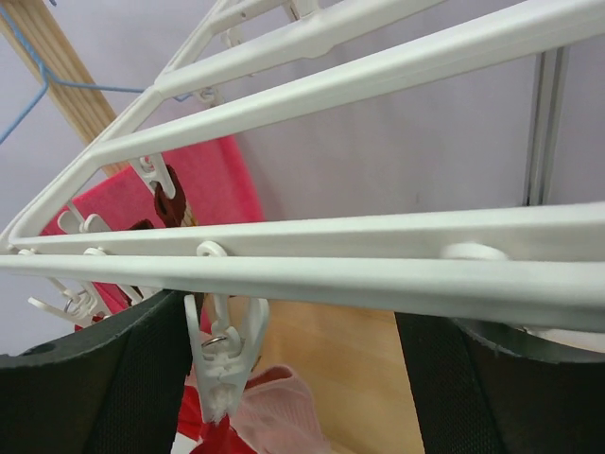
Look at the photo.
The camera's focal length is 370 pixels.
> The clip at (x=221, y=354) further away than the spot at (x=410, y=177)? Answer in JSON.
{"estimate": false}
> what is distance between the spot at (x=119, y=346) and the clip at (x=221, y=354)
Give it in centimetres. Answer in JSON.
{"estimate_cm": 6.0}
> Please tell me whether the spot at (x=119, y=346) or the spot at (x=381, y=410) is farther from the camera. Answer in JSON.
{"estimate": "spot at (x=381, y=410)"}
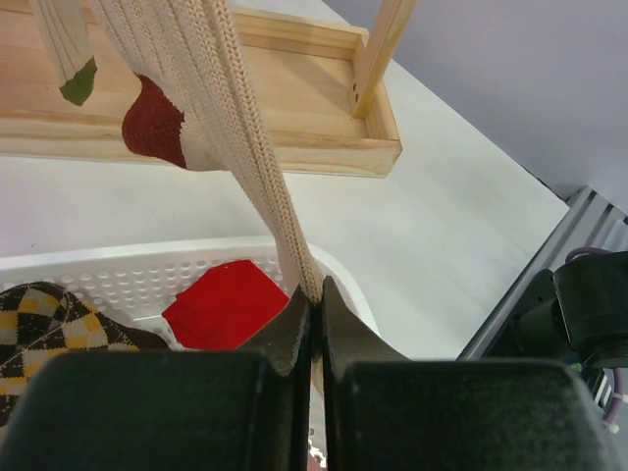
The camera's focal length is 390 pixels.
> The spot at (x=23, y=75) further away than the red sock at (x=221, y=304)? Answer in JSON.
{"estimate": true}
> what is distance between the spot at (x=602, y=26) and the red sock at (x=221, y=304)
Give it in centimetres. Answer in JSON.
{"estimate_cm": 55.7}
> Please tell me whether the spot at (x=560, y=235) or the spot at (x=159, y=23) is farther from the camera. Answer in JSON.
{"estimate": "spot at (x=560, y=235)"}
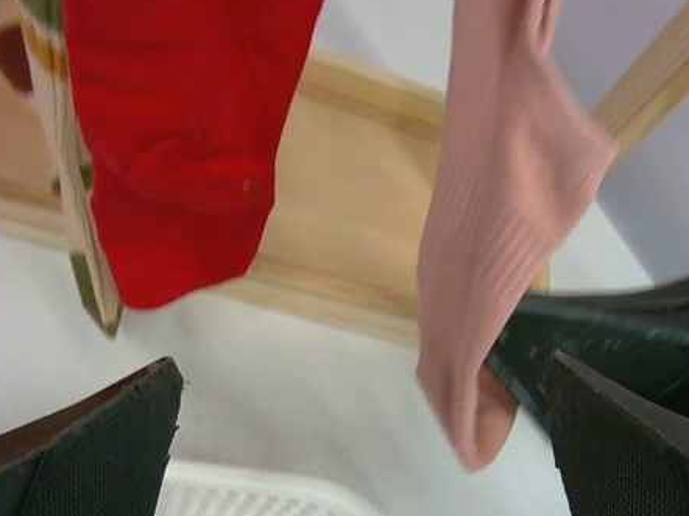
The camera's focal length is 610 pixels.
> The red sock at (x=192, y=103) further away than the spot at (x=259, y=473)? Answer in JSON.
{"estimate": false}
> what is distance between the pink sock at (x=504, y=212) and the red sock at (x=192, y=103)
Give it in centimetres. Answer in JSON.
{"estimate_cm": 13.3}
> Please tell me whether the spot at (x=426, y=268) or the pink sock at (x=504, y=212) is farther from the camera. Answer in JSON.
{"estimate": "spot at (x=426, y=268)"}
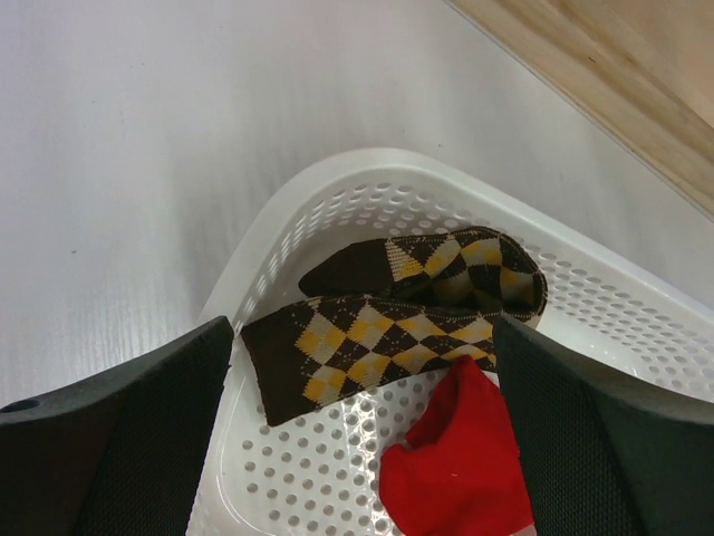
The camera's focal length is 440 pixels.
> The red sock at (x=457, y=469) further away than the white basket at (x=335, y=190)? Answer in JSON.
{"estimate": true}
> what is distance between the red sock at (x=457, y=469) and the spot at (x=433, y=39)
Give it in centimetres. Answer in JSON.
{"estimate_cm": 28.9}
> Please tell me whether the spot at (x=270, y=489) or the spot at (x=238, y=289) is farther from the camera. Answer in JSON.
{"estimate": "spot at (x=270, y=489)"}
